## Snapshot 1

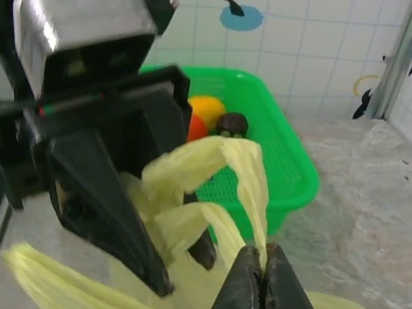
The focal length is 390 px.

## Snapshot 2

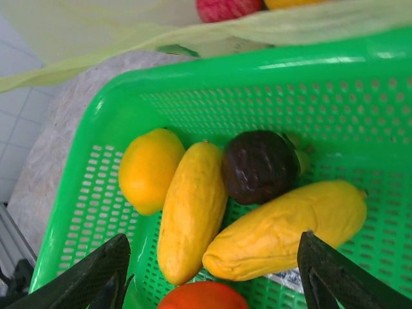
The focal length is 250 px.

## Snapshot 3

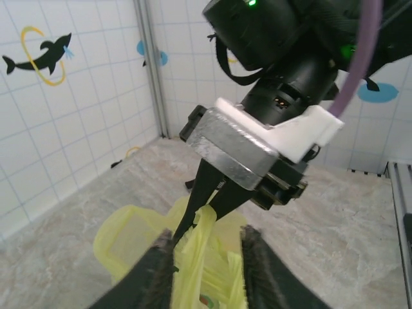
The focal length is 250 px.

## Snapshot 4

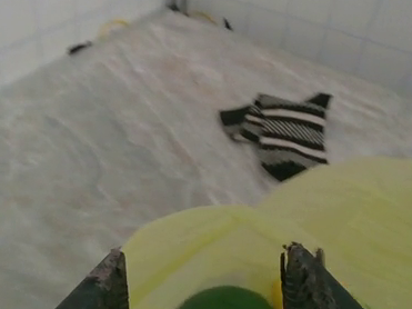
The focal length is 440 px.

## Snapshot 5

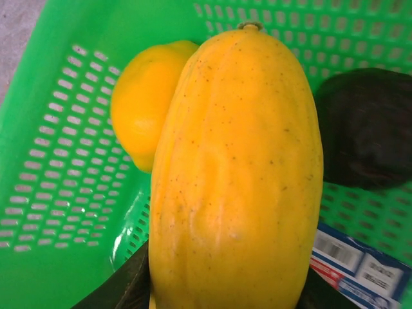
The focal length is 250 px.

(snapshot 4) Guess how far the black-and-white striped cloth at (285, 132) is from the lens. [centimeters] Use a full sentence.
From the lens, the black-and-white striped cloth at (285, 132) is about 51 cm away.
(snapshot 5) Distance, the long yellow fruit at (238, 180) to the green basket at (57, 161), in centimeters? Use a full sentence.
A straight line from the long yellow fruit at (238, 180) to the green basket at (57, 161) would be 14 cm long.
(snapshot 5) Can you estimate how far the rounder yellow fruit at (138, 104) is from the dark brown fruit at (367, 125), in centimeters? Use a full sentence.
The real-world distance between the dark brown fruit at (367, 125) and the rounder yellow fruit at (138, 104) is approximately 11 cm.
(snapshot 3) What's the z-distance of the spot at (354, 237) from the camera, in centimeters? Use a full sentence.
From where the picture was taken, the spot at (354, 237) is about 47 cm away.
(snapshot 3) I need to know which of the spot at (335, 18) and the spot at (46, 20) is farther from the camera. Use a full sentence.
Between the spot at (335, 18) and the spot at (46, 20), the more distant from the lens is the spot at (46, 20).
